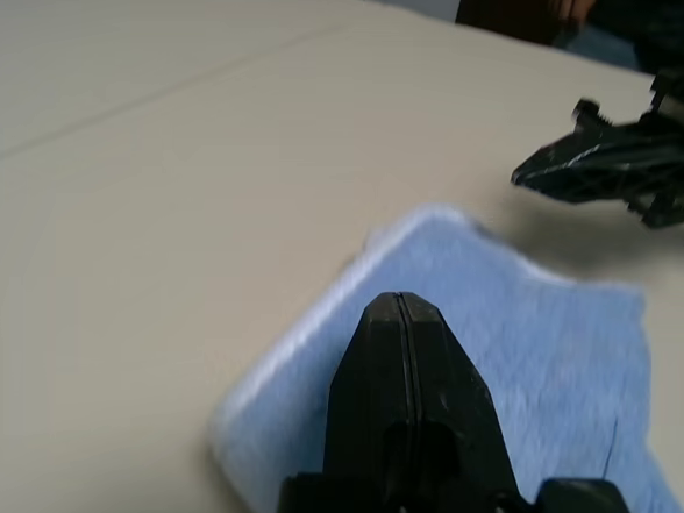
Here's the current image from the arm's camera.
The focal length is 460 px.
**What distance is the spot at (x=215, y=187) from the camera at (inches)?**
12.0

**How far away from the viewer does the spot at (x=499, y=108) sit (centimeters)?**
44.8

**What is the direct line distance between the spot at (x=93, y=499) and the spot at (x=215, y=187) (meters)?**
0.194

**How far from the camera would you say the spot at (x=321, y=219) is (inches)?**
11.4

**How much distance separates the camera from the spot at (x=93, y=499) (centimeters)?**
16.2

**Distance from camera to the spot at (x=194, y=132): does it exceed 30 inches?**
No.

